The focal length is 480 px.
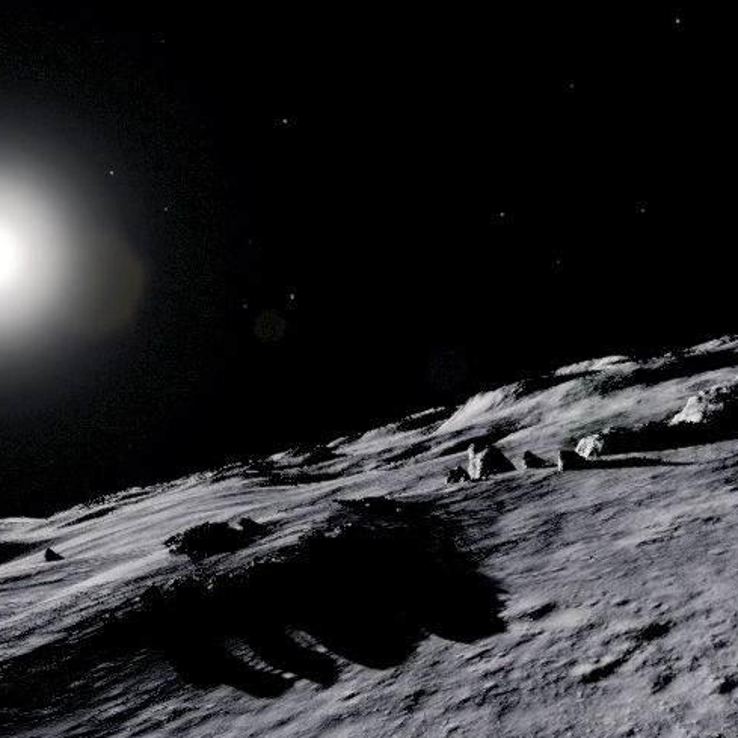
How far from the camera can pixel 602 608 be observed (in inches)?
546

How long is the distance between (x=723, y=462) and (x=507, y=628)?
764 inches

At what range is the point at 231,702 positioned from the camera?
13200mm

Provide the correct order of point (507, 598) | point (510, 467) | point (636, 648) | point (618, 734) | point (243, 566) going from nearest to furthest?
point (618, 734), point (636, 648), point (507, 598), point (243, 566), point (510, 467)

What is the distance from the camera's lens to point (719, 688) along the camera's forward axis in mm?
9592

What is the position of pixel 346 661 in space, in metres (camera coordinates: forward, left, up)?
(14.12, 0.69, -8.33)

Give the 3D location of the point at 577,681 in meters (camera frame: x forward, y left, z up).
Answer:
(10.83, -4.39, -6.64)

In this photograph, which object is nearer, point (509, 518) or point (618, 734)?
point (618, 734)

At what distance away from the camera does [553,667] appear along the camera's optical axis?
11559mm

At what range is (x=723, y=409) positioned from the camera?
137ft

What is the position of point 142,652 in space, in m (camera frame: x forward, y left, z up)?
(17.01, 7.97, -9.95)

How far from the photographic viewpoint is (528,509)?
25.7 metres

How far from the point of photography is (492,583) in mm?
17454

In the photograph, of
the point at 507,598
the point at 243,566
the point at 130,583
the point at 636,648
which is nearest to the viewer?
the point at 636,648

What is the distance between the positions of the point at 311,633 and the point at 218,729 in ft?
15.4

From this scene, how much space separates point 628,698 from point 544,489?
65.1 feet

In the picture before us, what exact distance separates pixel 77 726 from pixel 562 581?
48.8 ft

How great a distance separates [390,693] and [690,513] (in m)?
14.7

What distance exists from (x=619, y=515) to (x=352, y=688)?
14.5 m

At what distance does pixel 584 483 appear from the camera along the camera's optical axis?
93.2ft

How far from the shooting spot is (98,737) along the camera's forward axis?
1274 cm

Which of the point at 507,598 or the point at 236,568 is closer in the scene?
the point at 507,598

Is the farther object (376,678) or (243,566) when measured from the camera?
(243,566)
